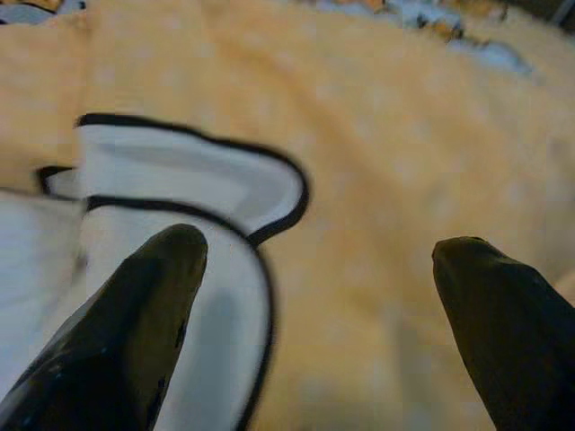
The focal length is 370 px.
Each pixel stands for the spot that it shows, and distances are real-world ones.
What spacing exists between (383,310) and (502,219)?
0.219ft

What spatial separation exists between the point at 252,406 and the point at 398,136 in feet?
0.418

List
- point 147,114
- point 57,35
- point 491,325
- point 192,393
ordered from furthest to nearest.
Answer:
1. point 57,35
2. point 147,114
3. point 192,393
4. point 491,325

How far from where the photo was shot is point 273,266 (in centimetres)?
14.7

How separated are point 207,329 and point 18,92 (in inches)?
6.18

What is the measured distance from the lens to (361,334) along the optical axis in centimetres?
14.4

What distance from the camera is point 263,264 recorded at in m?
0.147

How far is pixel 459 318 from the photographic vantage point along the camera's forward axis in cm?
8.7

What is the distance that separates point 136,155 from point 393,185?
0.367ft

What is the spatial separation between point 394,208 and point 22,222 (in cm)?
16.4

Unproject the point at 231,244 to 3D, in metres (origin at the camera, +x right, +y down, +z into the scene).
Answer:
(-0.024, 0.011, 0.146)

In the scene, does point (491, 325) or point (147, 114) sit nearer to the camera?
point (491, 325)

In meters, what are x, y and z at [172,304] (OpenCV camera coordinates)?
(-0.025, 0.019, 0.077)

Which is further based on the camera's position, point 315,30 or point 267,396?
point 315,30

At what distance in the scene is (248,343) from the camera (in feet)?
0.431

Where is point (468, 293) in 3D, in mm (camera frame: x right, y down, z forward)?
(40, 18, 83)

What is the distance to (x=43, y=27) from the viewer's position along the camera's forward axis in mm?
215

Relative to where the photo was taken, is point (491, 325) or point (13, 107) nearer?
point (491, 325)

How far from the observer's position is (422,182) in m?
0.163

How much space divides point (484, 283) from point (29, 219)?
0.179m

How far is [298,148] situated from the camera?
0.554 feet

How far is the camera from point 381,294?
0.152 m

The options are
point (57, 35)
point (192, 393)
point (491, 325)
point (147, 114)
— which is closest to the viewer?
point (491, 325)
